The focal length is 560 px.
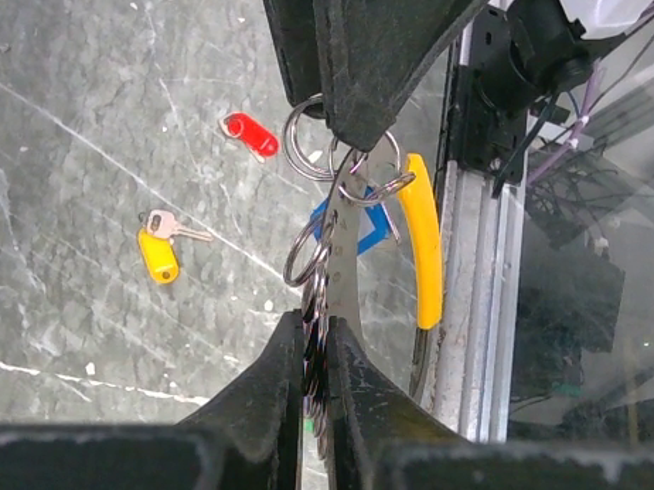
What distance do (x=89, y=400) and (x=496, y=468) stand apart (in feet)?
1.376

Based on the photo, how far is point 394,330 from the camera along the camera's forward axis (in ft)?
1.593

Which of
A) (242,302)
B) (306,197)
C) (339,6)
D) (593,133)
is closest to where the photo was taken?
(339,6)

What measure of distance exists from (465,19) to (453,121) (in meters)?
0.442

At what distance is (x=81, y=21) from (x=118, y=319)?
0.838ft

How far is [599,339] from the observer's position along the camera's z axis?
21.90 inches

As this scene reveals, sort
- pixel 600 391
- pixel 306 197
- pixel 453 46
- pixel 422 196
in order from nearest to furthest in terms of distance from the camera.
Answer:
pixel 422 196, pixel 306 197, pixel 600 391, pixel 453 46

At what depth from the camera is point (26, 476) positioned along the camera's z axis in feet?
0.105

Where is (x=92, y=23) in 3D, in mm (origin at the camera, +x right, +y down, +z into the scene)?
(-199, -189, 472)

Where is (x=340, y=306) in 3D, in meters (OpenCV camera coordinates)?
(0.003, 0.016, 0.141)

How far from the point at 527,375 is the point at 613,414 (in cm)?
10.6

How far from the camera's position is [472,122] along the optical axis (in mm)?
556

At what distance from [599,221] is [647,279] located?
83 millimetres

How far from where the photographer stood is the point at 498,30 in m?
0.595

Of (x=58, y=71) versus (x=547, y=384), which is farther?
(x=547, y=384)

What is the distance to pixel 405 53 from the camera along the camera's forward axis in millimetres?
127

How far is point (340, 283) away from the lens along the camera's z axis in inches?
5.55

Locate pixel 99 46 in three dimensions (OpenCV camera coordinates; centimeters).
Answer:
(-19.2, -16.8, 46.9)

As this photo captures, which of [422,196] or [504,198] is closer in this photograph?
[422,196]

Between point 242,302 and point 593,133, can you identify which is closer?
point 242,302

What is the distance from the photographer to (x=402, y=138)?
541mm

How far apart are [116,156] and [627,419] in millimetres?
537

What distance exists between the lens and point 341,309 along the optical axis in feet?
0.464
